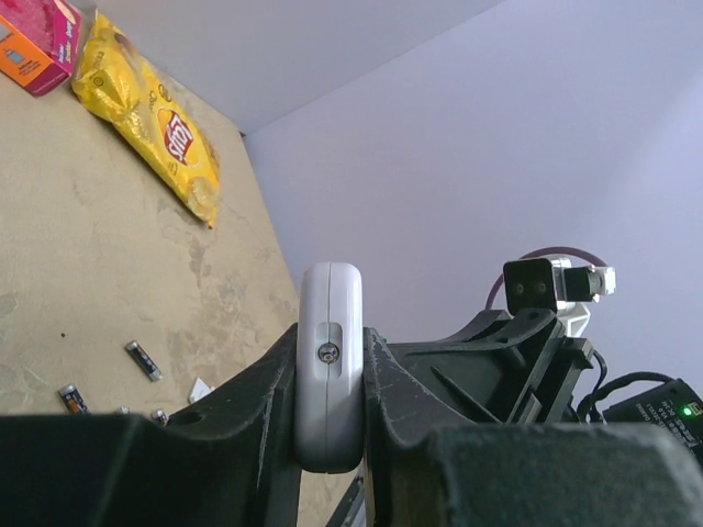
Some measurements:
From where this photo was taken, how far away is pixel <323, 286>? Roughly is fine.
11 centimeters

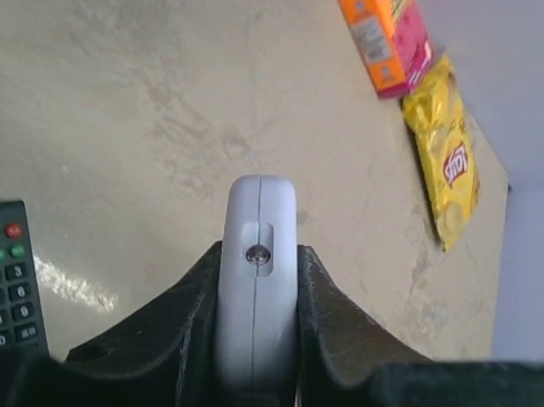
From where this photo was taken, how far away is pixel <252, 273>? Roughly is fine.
11 centimeters

